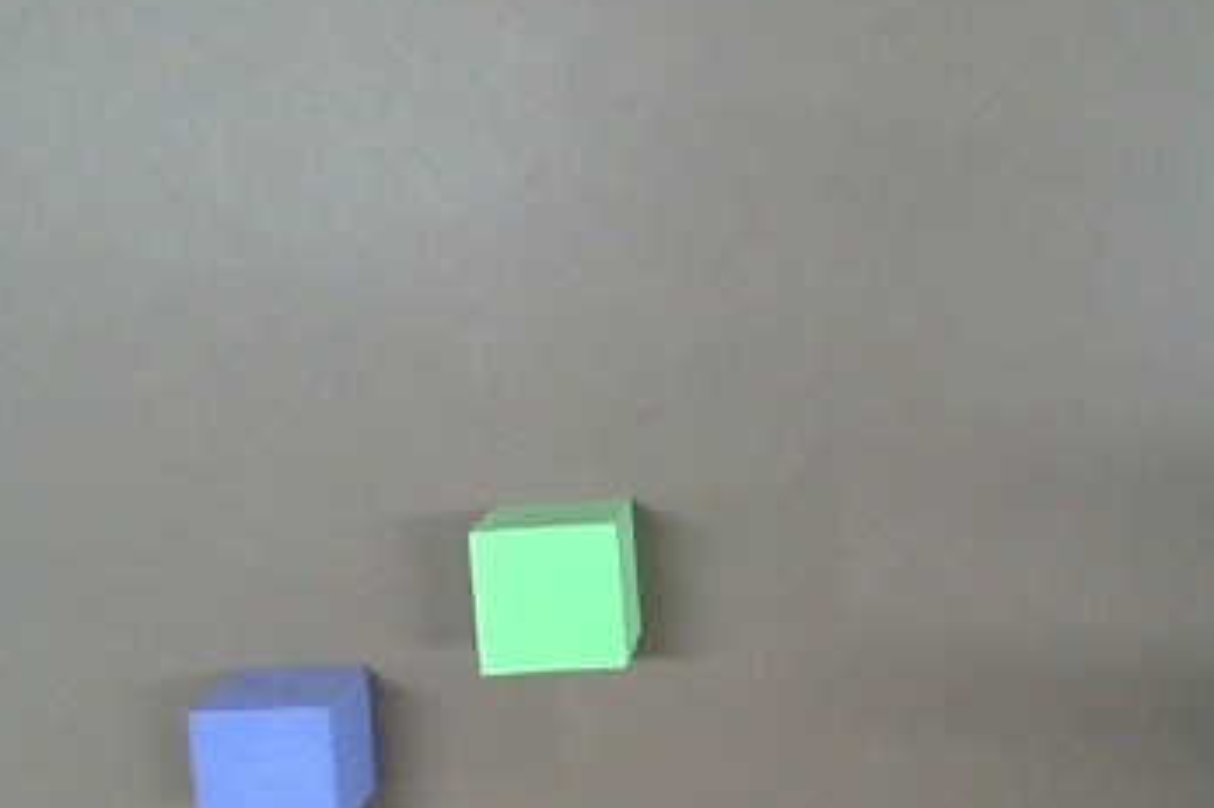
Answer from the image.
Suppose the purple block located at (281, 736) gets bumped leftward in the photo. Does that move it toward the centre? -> no
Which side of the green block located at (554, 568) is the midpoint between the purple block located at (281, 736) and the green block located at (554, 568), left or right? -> left
